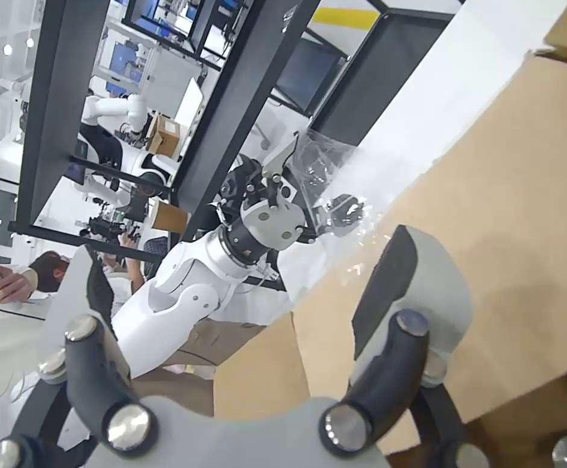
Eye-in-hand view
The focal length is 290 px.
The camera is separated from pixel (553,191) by 0.14 m.
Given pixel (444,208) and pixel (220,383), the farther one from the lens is pixel (220,383).
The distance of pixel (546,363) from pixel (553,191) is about 0.07 m.
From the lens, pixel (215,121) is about 0.69 m away.
